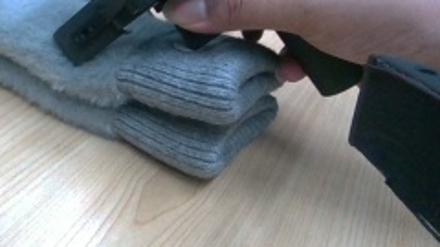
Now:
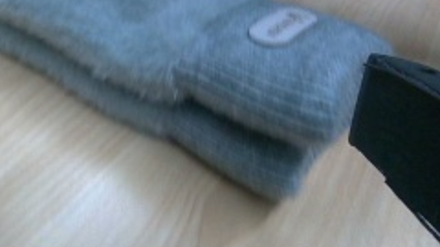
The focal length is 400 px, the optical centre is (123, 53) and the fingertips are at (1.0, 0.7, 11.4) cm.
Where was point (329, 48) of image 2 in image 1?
[229, 51]
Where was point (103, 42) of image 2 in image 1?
[62, 60]
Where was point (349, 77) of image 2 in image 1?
[244, 66]
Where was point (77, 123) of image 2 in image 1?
[38, 127]
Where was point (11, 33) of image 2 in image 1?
out of view
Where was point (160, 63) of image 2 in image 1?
[105, 71]
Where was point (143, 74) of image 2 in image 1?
[92, 81]
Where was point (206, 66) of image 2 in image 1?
[140, 68]
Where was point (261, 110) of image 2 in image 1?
[181, 94]
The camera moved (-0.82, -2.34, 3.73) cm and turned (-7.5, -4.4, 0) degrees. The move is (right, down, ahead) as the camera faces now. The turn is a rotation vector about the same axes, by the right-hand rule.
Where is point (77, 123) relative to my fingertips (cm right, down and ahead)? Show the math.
Match in image 1: (38, 127)
Lens distortion: small
Corrected for the turn = (38, 127) rotated by (7.5, 4.4, 0) degrees = (71, 73)
Parallax in y = 73 - 123 = -50 px
Pixels from centre = 73 - 53 = 20 px
Depth = (focal length × move down - pixels from centre × move ahead) / parallax = (400 × (-2.34) - 20 × 3.73) / (-50) = (-936 - 74.6) / (-50) = -1010.6 / (-50) = 20.2 cm
Right of the camera = (x - centre x) × depth / focal length = (77 - 123) × 20.2 / 400 = -2.3 cm
Down from the camera = (y - centre y) × depth / focal length = (123 - 53) × 20.2 / 400 = 3.5 cm
Offset = (right, down, depth) - fingertips = (-2.3, 3.5, 20.2) - (1.0, 0.7, 11.4) = (-3.3, 2.8, 8.8) cm
Would the fingertips close on that exact spot? no
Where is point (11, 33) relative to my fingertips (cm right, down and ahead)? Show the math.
Match in image 1: out of view, so can't triangulate
Depth by eye ≈ 23.6 cm
Right of the camera = (x - centre x) × depth / focal length = (11 - 123) × 23.6 / 400 = -6.6 cm
Down from the camera = (y - centre y) × depth / focal length = (33 - 53) × 23.6 / 400 = -1.2 cm
Offset = (right, down, depth) - fingertips = (-6.6, -1.2, 23.6) - (1.0, 0.7, 11.4) = (-7.6, -1.9, 12.2) cm
Would the fingertips close on that exact spot? no
